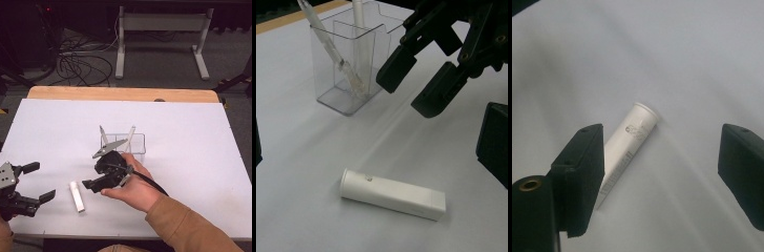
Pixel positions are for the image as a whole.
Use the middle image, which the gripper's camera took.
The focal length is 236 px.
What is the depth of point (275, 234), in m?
0.188
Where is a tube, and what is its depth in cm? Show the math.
Location: (392, 193)
Edges: (340, 182), (445, 208)
Span in pixels = sqrt((445 - 340)**2 + (208 - 182)**2) = 108 px
Actual span ~ 8.9 cm
Distance from the camera = focal length * actual span / span in pixels = 236 * 8.9 / 108 = 19.4 cm
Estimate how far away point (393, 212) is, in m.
0.206
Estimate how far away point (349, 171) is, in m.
0.209
